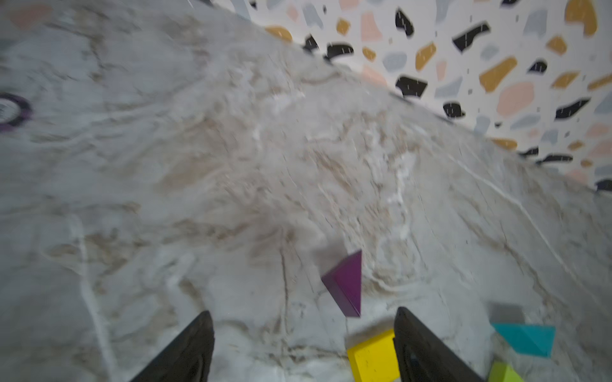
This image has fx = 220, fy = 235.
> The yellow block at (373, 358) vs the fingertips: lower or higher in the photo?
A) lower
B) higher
A) lower
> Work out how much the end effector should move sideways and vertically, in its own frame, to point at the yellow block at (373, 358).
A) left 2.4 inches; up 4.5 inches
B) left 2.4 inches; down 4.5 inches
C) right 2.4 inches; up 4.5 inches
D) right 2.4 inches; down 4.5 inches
D) right 2.4 inches; down 4.5 inches
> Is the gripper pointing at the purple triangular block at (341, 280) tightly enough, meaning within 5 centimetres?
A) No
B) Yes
A) No
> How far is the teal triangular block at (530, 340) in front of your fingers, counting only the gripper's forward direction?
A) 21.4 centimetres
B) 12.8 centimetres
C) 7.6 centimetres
C) 7.6 centimetres
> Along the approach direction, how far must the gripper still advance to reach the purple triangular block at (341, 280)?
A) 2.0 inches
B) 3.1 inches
B) 3.1 inches
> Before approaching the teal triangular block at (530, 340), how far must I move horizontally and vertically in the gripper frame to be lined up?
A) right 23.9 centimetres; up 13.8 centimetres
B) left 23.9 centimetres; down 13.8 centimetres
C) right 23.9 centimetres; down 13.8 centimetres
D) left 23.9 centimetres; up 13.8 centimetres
C) right 23.9 centimetres; down 13.8 centimetres
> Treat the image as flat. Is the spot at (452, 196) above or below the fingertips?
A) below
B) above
B) above
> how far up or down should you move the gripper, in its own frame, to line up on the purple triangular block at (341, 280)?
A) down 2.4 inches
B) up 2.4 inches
A) down 2.4 inches
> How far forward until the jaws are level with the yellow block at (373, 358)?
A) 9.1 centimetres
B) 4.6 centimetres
B) 4.6 centimetres
